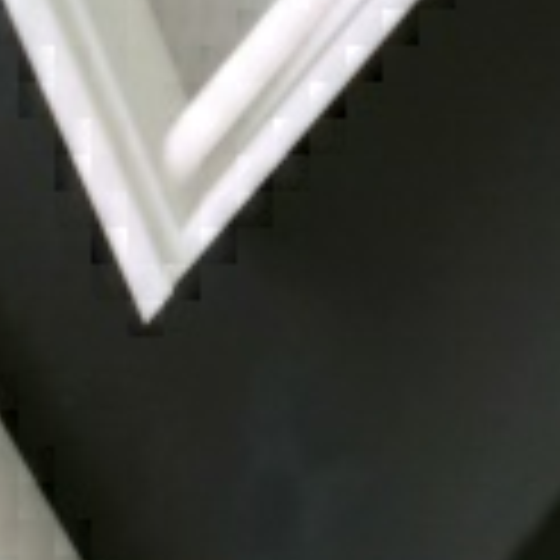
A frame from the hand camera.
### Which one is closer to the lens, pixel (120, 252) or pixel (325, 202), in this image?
Pixel (120, 252)

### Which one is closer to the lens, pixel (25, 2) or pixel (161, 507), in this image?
Pixel (25, 2)

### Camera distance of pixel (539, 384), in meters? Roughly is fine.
Approximately 0.20m

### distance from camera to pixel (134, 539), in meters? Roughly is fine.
Approximately 0.21m

